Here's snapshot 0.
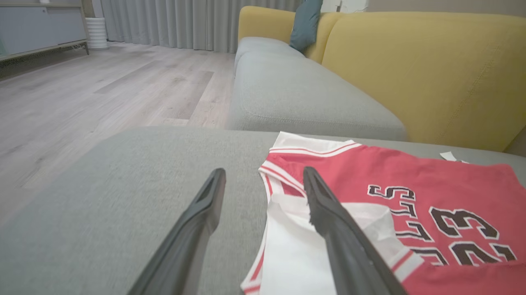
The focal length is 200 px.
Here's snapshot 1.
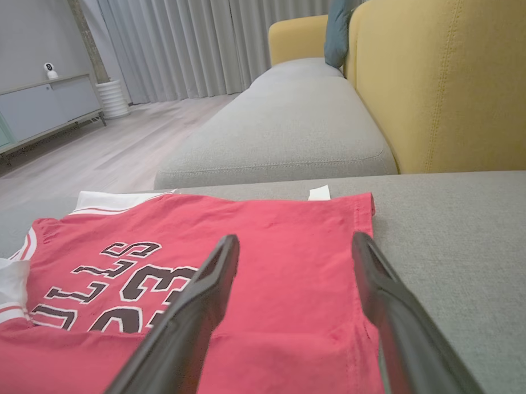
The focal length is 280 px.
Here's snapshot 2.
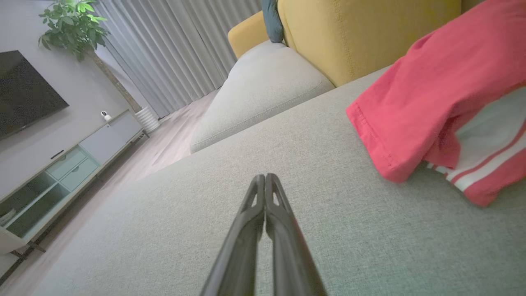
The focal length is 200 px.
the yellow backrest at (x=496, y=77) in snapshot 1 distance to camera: 39.6 centimetres
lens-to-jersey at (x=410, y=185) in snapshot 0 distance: 27.9 centimetres
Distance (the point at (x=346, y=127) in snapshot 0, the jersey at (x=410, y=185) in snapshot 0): 33.1 centimetres
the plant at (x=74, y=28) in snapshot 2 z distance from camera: 244.7 centimetres
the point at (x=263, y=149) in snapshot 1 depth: 63.8 centimetres
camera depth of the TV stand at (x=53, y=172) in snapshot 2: 178.1 centimetres
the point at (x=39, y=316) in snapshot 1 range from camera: 24.8 centimetres
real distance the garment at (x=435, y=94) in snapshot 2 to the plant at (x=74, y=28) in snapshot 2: 383.5 centimetres
